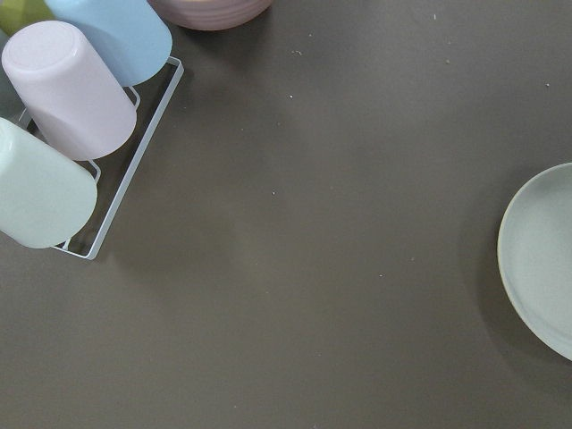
From the lens, the spot at pixel (x=69, y=357) is about 38.1 cm away.
The Euclidean distance from the spot at pixel (x=121, y=43) to the spot at pixel (x=509, y=325) measures 42.6 cm.
The spot at pixel (x=102, y=344) has a depth from the camera of 38.5 cm.
Subtracting the depth of the spot at pixel (x=121, y=43) from that of the spot at pixel (x=12, y=314) gives 6.4 cm.
